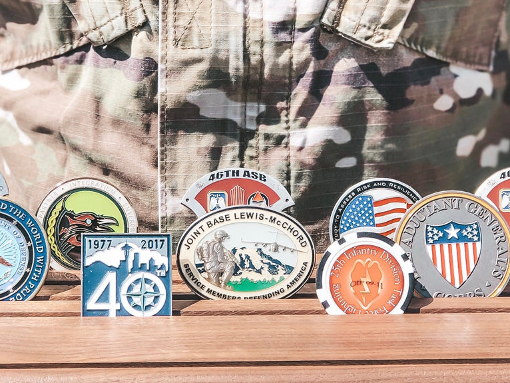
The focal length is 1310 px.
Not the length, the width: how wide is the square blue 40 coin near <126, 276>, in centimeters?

About 3.7 cm

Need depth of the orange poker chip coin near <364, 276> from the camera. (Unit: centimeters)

About 54.4 cm

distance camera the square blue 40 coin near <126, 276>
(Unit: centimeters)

About 54.1 cm

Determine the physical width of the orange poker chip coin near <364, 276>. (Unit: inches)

About 1.6 in

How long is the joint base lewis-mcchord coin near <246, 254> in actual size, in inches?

About 2.3 in

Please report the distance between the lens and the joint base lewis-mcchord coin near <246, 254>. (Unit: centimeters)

About 55.2 cm

